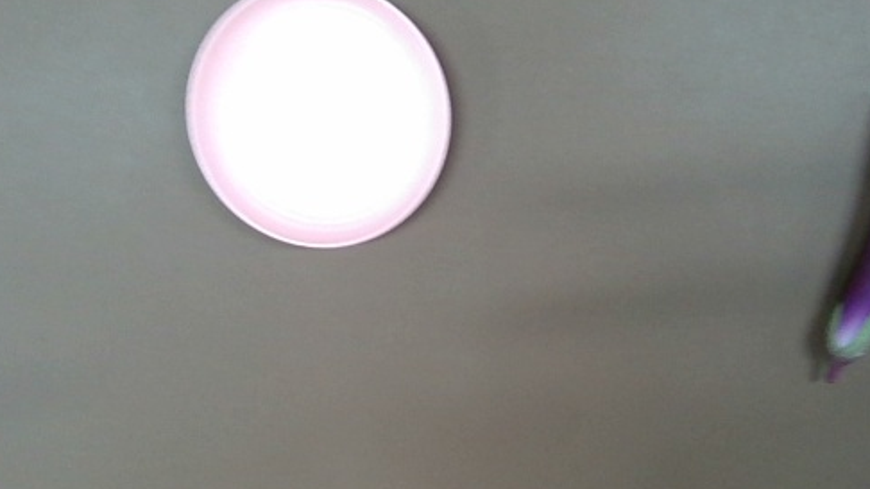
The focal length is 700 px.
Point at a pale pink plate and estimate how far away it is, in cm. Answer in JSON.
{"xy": [315, 86], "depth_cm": 53.7}
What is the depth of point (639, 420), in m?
0.632
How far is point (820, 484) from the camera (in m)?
0.656
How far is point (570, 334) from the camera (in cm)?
60.8
